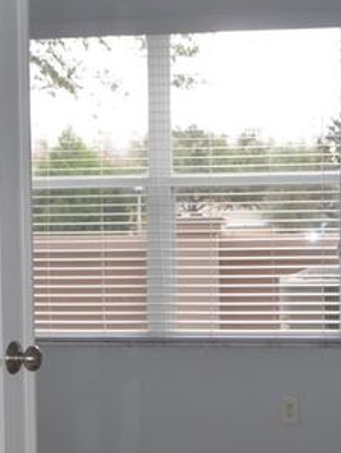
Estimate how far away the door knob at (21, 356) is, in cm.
181.2
